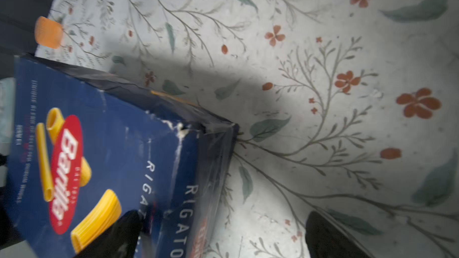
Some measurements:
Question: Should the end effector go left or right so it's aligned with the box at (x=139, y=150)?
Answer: Left.

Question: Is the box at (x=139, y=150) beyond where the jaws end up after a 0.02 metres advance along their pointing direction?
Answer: No.

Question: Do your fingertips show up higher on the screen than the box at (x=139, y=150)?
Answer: No.

